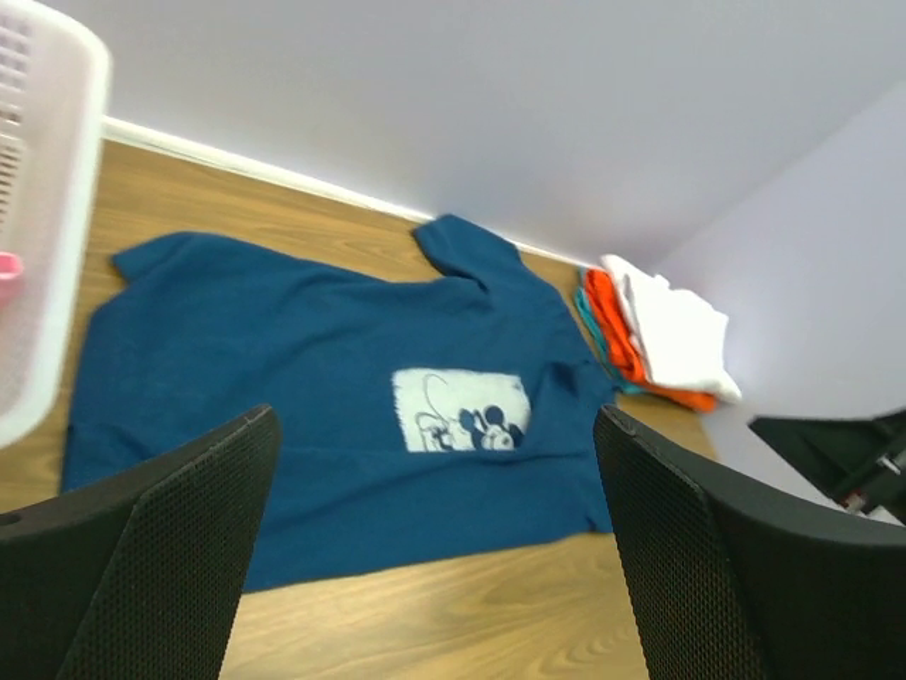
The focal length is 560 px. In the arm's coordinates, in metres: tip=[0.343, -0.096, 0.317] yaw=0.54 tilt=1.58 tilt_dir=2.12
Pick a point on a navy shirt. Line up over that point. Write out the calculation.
Navy shirt: pixel (435, 403)
Spot straight below the gripper: (171, 638)
Gap right in the picture: about 0.181 m
Gap up in the picture: about 0.241 m
Picture right, in the arm's axes = (cos(yaw), sin(yaw)) = (cos(0.54), sin(0.54)) = (0.858, 0.514)
Picture up, in the arm's axes = (-sin(yaw), cos(yaw)) = (-0.514, 0.858)
Move = gap right * picture right + gap up * picture up = 0.181 * (0.858, 0.514) + 0.241 * (-0.514, 0.858) = (0.031, 0.300) m
Target = tip + move = (0.343, -0.096) + (0.031, 0.300) = (0.374, 0.204) m
Distance to move = sqrt(0.031^2 + 0.300^2) = 0.302 m
Lined up already (within 0.02 m)? 0.302 >= 0.02, so no
